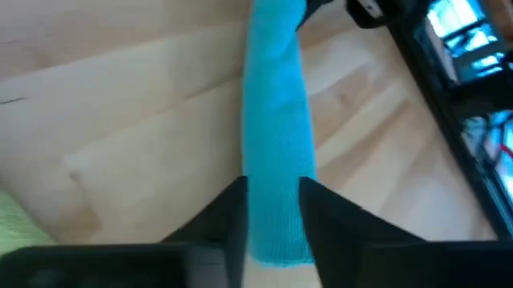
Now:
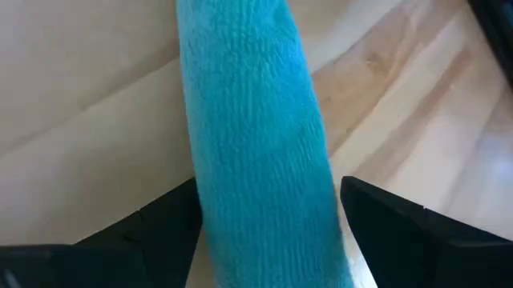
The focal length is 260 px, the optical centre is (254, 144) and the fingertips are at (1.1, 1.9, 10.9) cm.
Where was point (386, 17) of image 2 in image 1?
[353, 73]
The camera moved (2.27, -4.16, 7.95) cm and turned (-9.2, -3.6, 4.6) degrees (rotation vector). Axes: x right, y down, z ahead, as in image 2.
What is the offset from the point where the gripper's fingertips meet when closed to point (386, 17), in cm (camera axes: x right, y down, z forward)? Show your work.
In image 1: (353, 73)
Lens distortion: small, but the parallax is too slight for a reliable depth
Depth by eye ~ 18.5 cm
Right of the camera ~ 9.5 cm
Down from the camera ~ -9.2 cm
From the fingertips = (right, down, depth) - fingertips = (9.5, -9.2, 18.5) - (1.1, 1.9, 10.9) = (8.4, -11.1, 7.6) cm
Between the fingers? no
